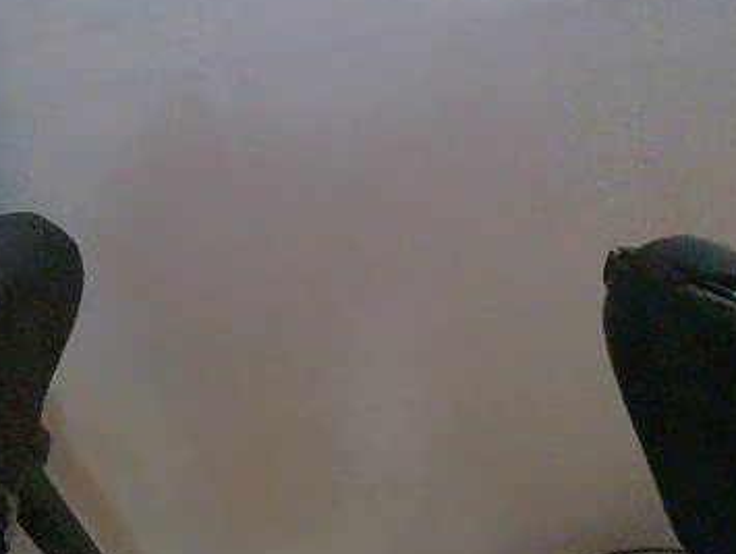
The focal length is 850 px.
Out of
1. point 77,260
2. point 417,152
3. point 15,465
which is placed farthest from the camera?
point 417,152

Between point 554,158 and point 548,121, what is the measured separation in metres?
0.02

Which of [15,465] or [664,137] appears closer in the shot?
[15,465]

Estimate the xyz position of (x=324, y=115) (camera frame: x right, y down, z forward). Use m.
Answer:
(-0.019, -0.071, 0.370)

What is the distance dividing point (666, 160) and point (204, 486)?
37.8 cm

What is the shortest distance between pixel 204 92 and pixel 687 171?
22.8 cm

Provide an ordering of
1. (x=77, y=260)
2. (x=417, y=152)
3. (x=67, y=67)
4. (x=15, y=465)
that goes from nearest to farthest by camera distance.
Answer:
(x=15, y=465) → (x=77, y=260) → (x=67, y=67) → (x=417, y=152)

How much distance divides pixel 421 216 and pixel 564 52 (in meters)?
0.11

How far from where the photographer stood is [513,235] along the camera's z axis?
0.43 meters

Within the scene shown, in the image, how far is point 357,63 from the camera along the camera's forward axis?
35.0 centimetres

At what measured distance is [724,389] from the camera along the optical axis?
0.08 m

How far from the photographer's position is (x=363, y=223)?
0.42m

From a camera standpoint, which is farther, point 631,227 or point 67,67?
point 631,227

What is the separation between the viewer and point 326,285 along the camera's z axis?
1.482 feet

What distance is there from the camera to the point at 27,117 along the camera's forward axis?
353 millimetres

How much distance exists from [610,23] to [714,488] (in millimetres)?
299

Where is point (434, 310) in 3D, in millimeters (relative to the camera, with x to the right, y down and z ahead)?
(35, 17, 471)

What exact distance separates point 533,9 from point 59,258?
0.29 m

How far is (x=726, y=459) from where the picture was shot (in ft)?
0.27

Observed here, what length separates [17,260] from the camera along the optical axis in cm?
8.3

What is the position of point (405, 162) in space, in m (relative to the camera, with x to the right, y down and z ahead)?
(0.017, -0.053, 0.393)

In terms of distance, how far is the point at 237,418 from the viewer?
53.8cm

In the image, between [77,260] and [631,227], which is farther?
[631,227]
